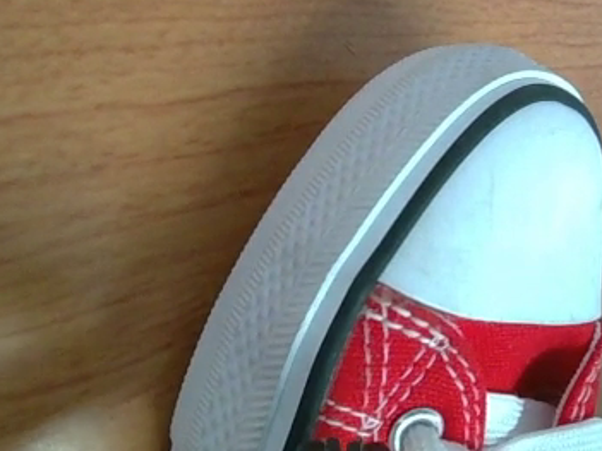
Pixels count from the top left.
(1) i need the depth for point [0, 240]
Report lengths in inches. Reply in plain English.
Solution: 3.9 inches from the camera.
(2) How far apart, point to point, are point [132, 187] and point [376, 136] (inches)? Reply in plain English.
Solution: 1.6 inches or so.
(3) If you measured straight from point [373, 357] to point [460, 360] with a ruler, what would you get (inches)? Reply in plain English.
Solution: Looks like 0.6 inches.
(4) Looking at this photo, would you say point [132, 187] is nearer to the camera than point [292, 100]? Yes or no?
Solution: yes
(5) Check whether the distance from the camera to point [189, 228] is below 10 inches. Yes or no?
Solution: yes
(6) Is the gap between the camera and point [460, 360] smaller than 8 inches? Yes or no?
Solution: yes
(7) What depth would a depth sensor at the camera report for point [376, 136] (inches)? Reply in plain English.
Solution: It's about 4.3 inches away.
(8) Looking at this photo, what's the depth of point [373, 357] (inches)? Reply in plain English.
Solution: That's 4.0 inches.
